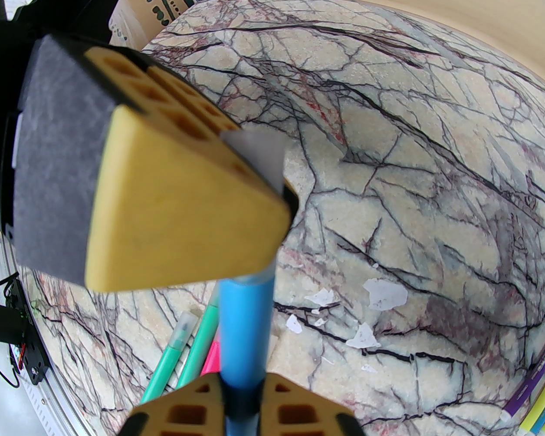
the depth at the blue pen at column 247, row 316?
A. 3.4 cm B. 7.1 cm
B.
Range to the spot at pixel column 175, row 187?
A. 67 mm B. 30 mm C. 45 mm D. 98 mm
C.
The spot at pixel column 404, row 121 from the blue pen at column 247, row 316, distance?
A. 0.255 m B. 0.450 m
A.
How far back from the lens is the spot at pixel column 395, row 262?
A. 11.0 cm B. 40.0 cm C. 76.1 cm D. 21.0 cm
D.
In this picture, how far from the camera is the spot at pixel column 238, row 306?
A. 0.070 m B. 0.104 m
A.
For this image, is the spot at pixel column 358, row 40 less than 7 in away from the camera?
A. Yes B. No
B.
